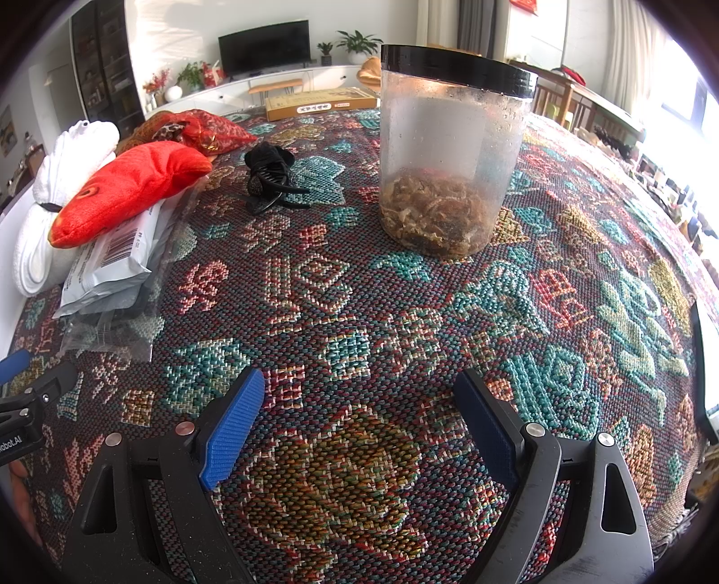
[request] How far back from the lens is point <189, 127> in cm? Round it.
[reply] Approx. 19 cm.
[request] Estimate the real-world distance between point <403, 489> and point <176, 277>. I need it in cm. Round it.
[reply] Approx. 18 cm.
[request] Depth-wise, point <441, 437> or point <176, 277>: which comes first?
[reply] Point <441, 437>.
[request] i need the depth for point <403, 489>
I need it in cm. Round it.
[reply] Approx. 9 cm.
